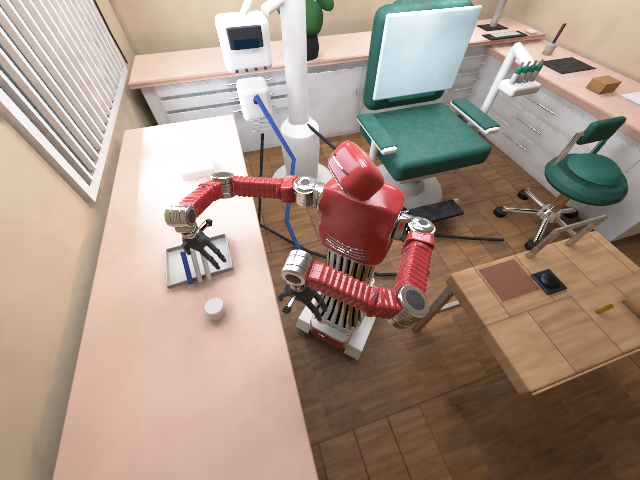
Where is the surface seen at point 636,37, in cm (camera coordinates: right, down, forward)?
(293.6, -187.8, 250.3)

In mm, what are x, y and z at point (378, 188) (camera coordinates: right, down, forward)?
(189, -166, 872)

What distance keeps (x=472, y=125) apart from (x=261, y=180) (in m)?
2.057

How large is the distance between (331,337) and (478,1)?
455.9 cm

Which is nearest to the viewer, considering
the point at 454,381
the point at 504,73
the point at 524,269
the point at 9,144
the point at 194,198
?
the point at 194,198

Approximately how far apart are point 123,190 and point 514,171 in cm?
369.3

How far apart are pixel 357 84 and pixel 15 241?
302.1cm

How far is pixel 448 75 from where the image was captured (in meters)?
2.216

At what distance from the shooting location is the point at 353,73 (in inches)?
112.31

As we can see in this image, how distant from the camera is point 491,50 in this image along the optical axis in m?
3.040

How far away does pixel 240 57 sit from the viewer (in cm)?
165.8

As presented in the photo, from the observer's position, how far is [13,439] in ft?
2.739

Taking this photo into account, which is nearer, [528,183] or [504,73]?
[504,73]

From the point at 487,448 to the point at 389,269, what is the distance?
1.257 metres

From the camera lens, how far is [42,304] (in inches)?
41.34

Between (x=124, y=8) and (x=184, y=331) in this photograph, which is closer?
(x=184, y=331)

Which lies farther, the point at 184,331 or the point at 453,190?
the point at 453,190

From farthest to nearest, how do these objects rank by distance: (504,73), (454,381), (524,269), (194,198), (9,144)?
1. (504,73)
2. (454,381)
3. (524,269)
4. (9,144)
5. (194,198)

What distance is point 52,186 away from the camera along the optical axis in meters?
1.253

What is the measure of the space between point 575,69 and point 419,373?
3.332 metres

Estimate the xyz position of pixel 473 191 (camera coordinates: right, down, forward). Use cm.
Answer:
(162.0, -51.2, 284.8)

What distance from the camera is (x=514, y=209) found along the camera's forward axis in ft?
8.395

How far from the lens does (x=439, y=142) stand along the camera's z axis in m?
2.124
